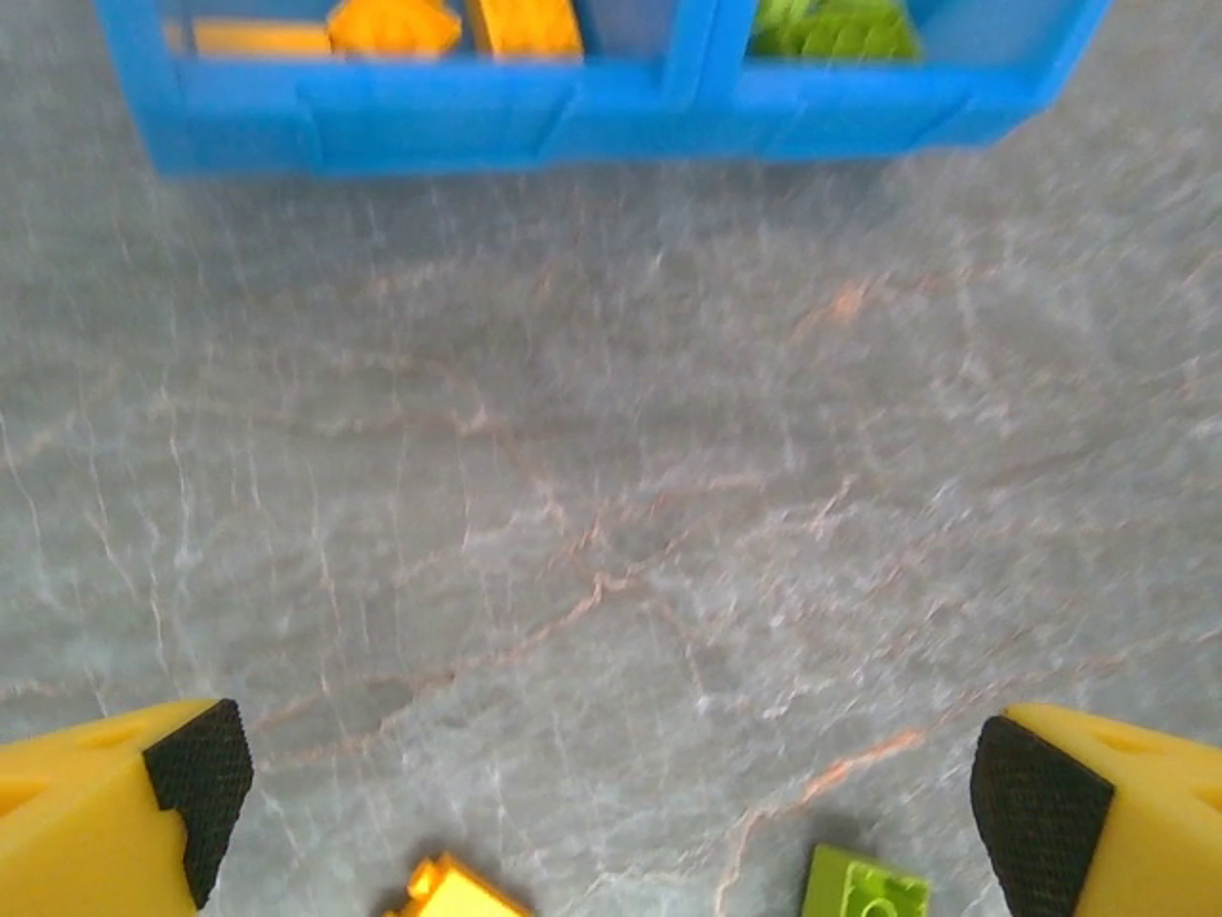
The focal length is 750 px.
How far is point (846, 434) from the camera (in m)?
0.290
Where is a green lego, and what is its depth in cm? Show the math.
Pixel: (850, 887)
Opposite edges: (810, 880), (923, 880)
Size in pixels = 923 − 810 = 113 px
Actual size ≈ 3.5 cm
Distance from the camera = focal length × actual size / size in pixels = 750 × 3.5 / 113 = 23.2 cm
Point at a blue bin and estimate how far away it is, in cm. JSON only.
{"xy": [669, 86], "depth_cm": 21.9}
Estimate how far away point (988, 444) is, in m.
0.312
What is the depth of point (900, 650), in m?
0.281
